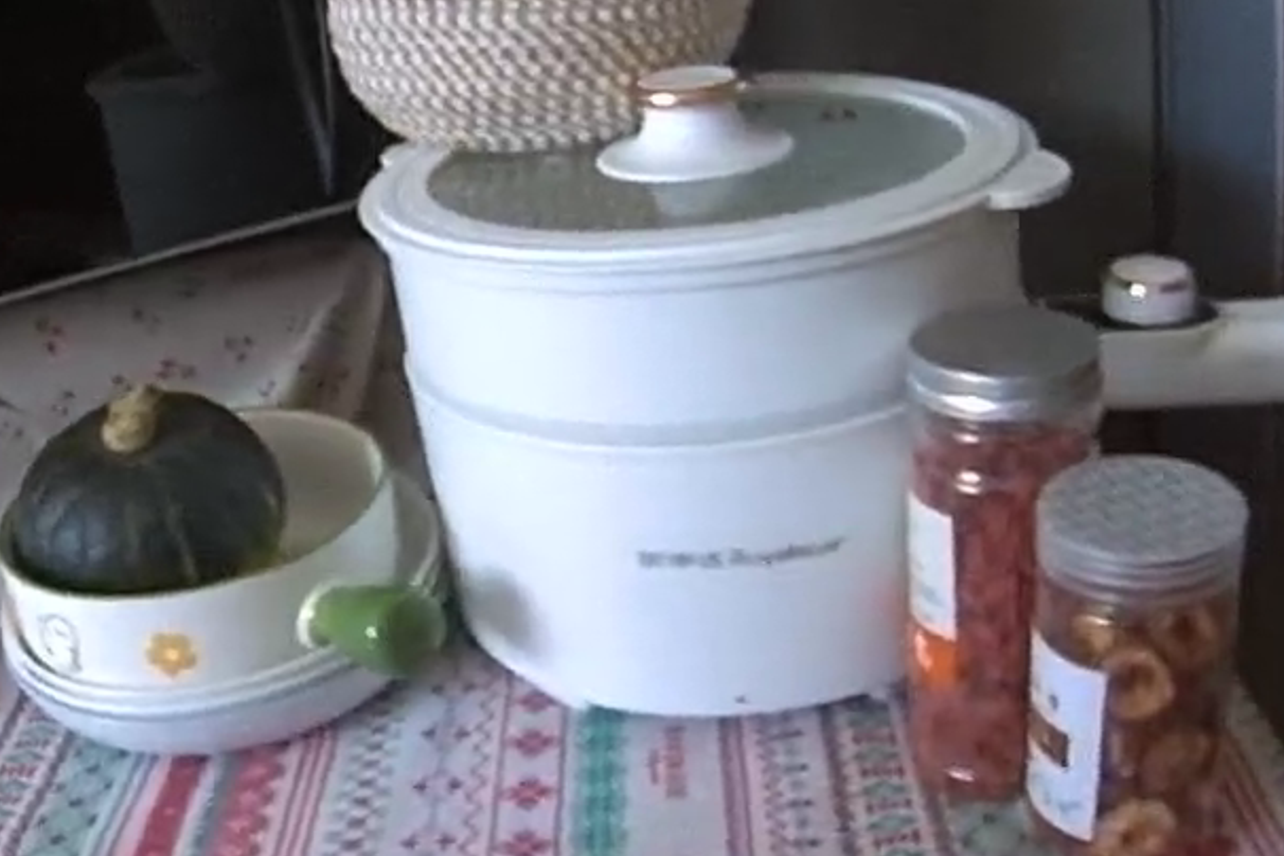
**20 centimeters wide hole, the squash located at (162, 490) pass or not**
yes

**The white pot located at (655, 337) or the squash located at (162, 490), which one's closer?**
the white pot

**Can you measure the squash located at (162, 490) to the white pot located at (655, 337)? (Unit: centimetres) Round it.**
19 centimeters

